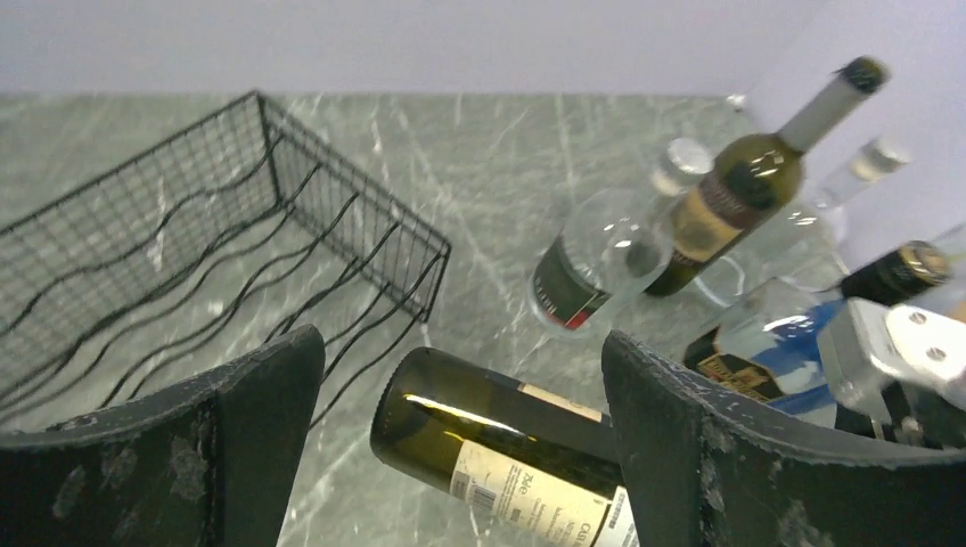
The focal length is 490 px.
If the labelled bottle at 753,352 were pushed sideways toward the image's nearest edge, would it go right or left? Answer: right
From the camera's view, which side of the labelled bottle at 753,352, right or left, is farther from the gripper? Answer: right
